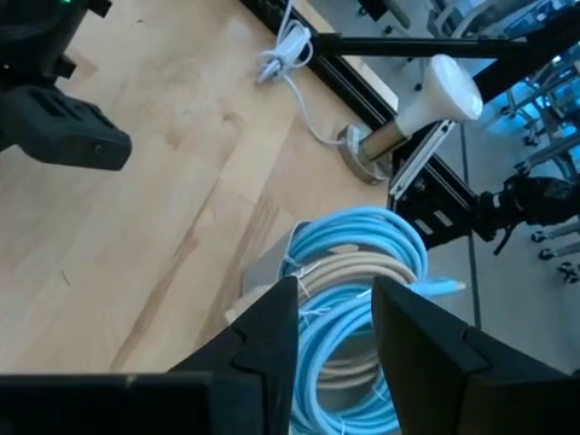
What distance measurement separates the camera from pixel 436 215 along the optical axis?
0.734m

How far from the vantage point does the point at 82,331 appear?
0.252 metres

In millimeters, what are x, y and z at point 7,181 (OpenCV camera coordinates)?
(-188, -24, 262)

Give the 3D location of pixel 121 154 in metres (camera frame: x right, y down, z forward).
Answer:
(-0.098, -0.037, 0.228)

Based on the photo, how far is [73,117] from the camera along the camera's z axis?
20.4cm

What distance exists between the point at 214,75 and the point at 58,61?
0.235m

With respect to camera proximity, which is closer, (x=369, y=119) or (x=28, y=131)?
(x=28, y=131)

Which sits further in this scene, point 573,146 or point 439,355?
point 573,146

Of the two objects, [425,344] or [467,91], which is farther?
[467,91]

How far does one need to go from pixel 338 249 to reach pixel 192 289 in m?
0.127

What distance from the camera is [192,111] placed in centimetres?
40.2

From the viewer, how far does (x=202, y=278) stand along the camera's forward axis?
32.5 cm

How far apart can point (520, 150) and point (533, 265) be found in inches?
79.84

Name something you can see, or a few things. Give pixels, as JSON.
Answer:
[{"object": "coiled light-blue cables", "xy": [357, 261]}]

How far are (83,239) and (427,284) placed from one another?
9.82 inches

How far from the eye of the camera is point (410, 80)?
3.423m

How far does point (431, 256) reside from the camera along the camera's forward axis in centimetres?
233.4

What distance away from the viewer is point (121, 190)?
313 mm
